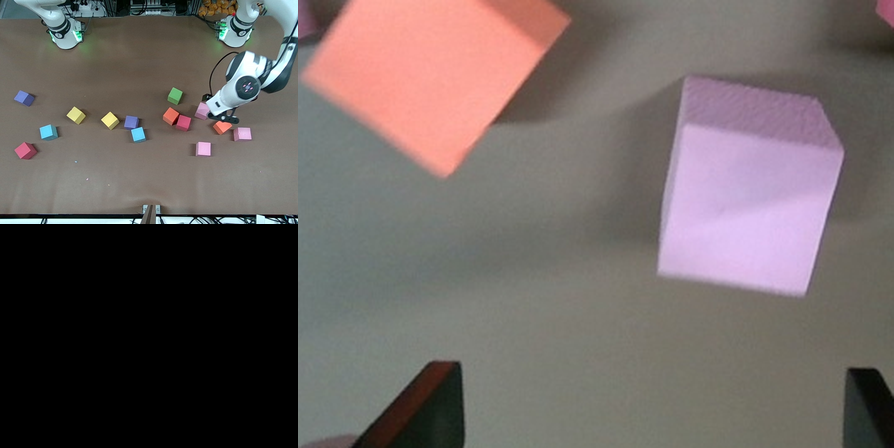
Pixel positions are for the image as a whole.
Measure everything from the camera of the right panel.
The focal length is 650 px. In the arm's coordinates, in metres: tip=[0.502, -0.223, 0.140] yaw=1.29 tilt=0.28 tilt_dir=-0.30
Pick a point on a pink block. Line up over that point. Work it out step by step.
Pink block: at (747, 185)
Where the gripper would land: (667, 239)
Gap right in the picture ≈ 0.029 m
Gap up in the picture ≈ 0.021 m
Picture right, in the arm's axes = (cos(yaw), sin(yaw)) = (cos(1.29), sin(1.29)) = (0.277, 0.961)
Picture up, in the arm's axes = (-sin(yaw), cos(yaw)) = (-0.961, 0.277)
Move = gap right * picture right + gap up * picture up = 0.029 * (0.277, 0.961) + 0.021 * (-0.961, 0.277) = (-0.012, 0.034) m
New position = tip + move = (0.502, -0.223) + (-0.012, 0.034) = (0.490, -0.189) m
Distance to move = sqrt((-0.012)^2 + 0.034^2) = 0.036 m
Lined up already (within 0.02 m)? 0.036 >= 0.02, so no
